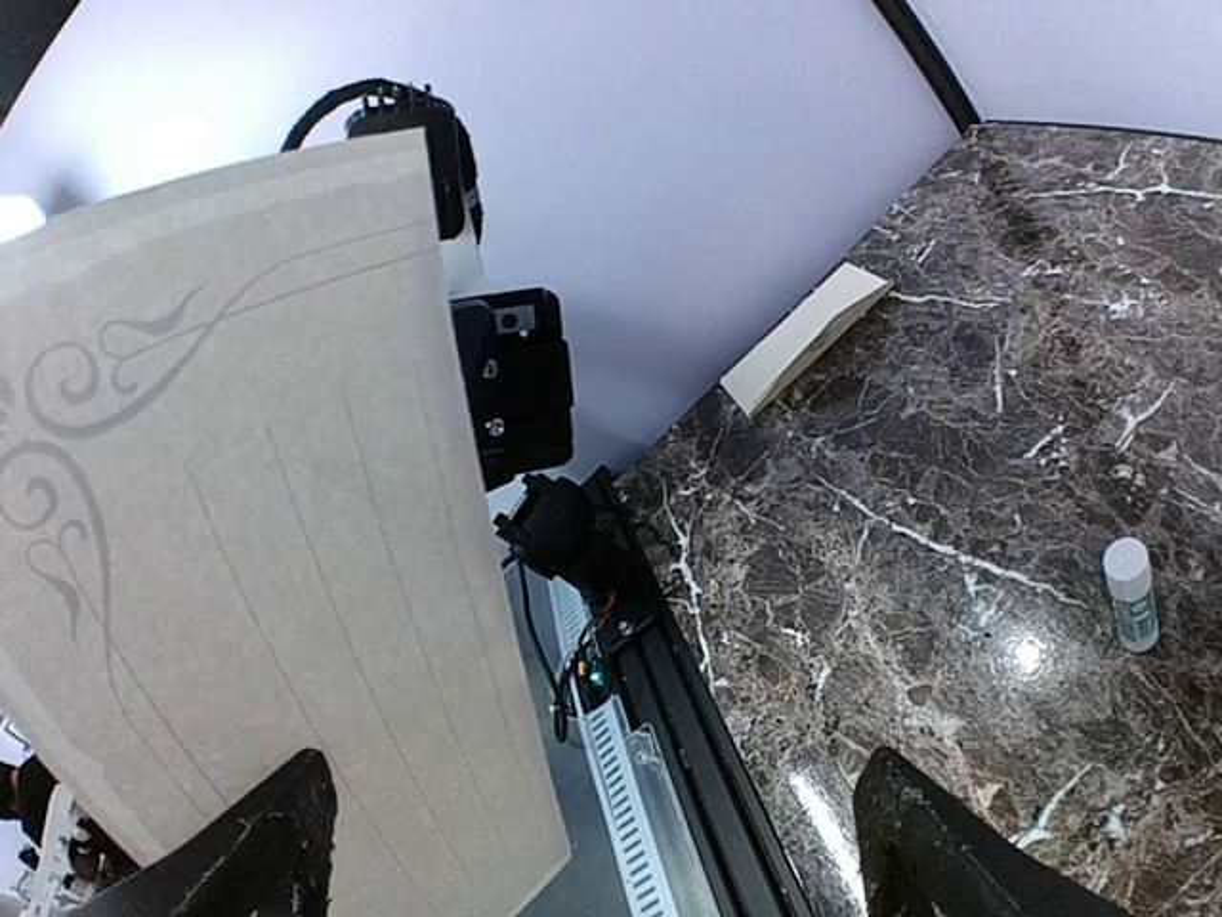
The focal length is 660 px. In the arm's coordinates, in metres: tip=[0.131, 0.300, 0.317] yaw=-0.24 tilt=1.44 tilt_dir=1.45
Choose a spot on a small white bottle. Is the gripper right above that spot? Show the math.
Small white bottle: at (1127, 558)
Going straight down, the gripper lands at: (595, 792)
Offset right in the picture ~ 0.133 m
Offset up in the picture ~ 0.116 m
Picture right, in the arm's axes = (cos(yaw), sin(yaw)) = (cos(-0.24), sin(-0.24)) = (0.971, -0.238)
Picture up, in the arm's axes = (-sin(yaw), cos(yaw)) = (0.238, 0.971)
Move = offset right * picture right + offset up * picture up = 0.133 * (0.971, -0.238) + 0.116 * (0.238, 0.971) = (0.157, 0.081) m
Goal = tip + move = (0.131, 0.300) + (0.157, 0.081) = (0.288, 0.381) m
Length of the move = sqrt(0.157**2 + 0.081**2) = 0.177 m
Lined up (within 0.02 m)? 0.177 >= 0.02, so no
